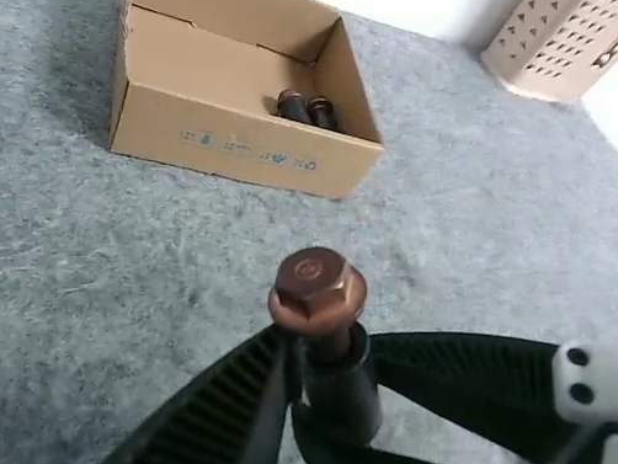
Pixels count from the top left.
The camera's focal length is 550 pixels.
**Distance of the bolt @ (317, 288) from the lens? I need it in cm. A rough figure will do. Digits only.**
11

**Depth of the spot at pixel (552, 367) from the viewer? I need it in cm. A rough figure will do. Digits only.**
14

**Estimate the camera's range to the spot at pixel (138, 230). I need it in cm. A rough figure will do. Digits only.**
29

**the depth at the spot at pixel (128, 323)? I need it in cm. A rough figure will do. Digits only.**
25

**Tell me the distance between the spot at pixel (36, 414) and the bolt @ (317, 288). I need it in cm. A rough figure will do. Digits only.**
16

